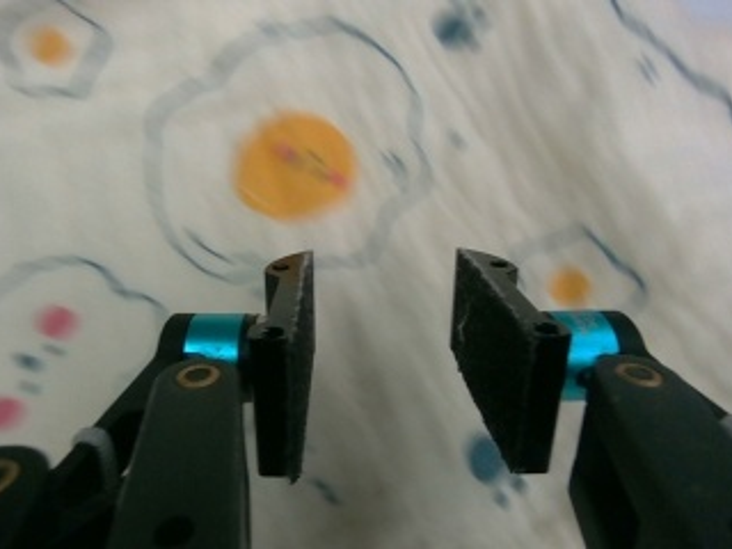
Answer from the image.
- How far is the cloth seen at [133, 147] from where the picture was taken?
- ~14.0 centimeters
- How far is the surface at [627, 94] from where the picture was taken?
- ~15.9 centimeters
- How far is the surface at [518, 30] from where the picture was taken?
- ~16.6 centimeters
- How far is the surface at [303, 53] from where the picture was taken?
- ~15.7 centimeters
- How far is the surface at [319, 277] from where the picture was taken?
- ~12.9 centimeters
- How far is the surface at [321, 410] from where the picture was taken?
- ~11.7 centimeters
